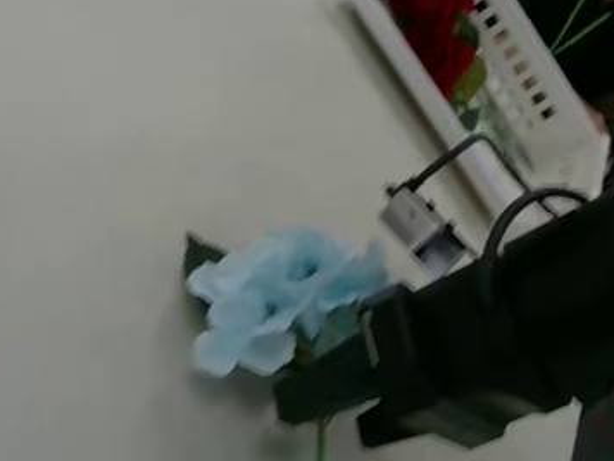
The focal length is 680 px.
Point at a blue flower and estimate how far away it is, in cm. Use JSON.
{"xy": [276, 297], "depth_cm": 36.8}
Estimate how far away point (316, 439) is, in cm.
41.5
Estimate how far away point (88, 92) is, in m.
0.40
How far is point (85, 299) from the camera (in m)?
0.34
